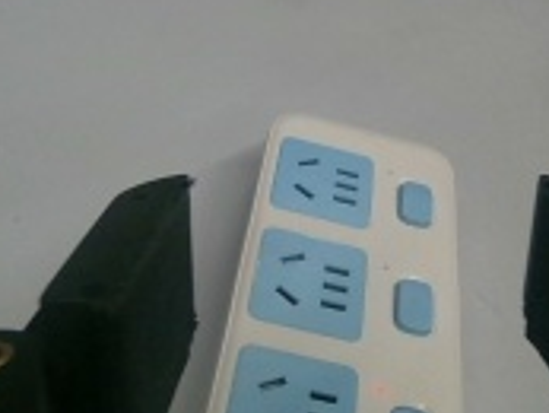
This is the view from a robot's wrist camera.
What depth does the camera see the spot at (499, 14) at?
380 mm
Tell me if the spot at (287, 233) is farther away than the spot at (150, 401).
yep
Is the spot at (341, 389) nearer than 100 mm to the camera or not?
nope
Compute the norm of the vector from the spot at (150, 401) to the spot at (337, 11).
299 mm
Next: the spot at (341, 335) or the spot at (337, 11), which is closer to the camera?
the spot at (341, 335)
Estimate the camera's range to the spot at (490, 163).
304 mm
